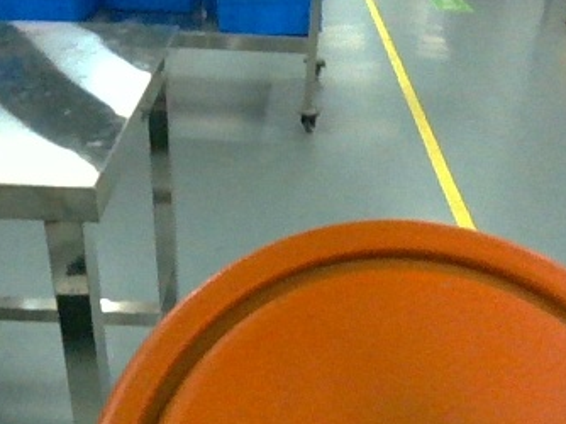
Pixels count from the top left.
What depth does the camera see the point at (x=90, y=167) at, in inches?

It's 26 inches away.

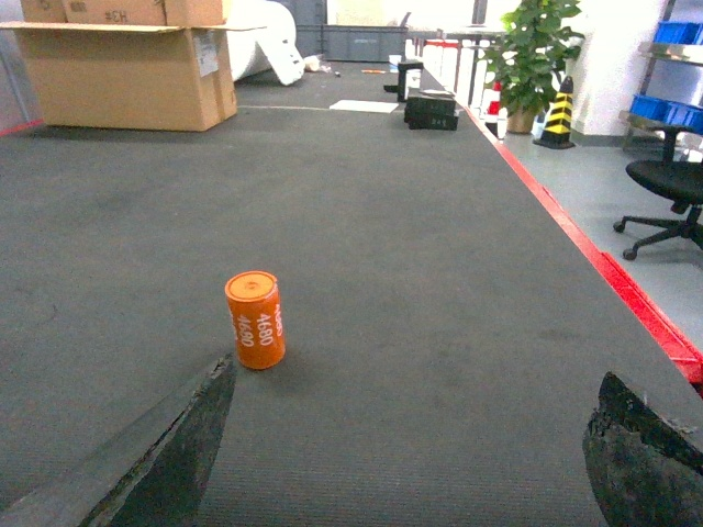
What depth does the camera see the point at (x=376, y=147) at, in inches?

It's 43 inches away.

